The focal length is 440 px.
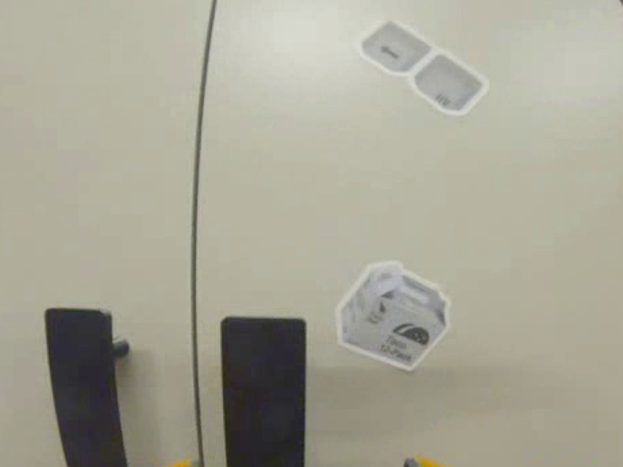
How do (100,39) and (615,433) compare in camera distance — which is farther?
(100,39)

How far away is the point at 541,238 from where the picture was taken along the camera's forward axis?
17.5cm

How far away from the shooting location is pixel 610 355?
168mm

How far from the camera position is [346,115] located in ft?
0.610

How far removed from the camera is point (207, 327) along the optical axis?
0.600 feet

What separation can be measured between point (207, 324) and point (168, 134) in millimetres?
104

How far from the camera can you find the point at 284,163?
18.5 centimetres

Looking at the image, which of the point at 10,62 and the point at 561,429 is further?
the point at 10,62

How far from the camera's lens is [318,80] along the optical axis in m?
0.189

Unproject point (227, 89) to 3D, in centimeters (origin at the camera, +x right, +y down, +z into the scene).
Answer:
(-3.8, -7.8, 19.2)

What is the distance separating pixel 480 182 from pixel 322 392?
124 millimetres

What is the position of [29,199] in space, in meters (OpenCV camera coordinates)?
(-0.147, -0.027, 0.194)

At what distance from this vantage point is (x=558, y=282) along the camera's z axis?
0.173 m

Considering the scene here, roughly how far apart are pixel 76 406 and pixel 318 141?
166 millimetres

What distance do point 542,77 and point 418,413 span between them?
0.636ft

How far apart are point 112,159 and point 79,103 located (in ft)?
0.156

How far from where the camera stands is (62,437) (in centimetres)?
14.7

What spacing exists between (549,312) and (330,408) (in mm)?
110

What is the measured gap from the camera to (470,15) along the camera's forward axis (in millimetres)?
190

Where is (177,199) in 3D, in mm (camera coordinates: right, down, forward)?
(-61, -19, 192)

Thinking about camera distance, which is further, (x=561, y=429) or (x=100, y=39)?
(x=100, y=39)
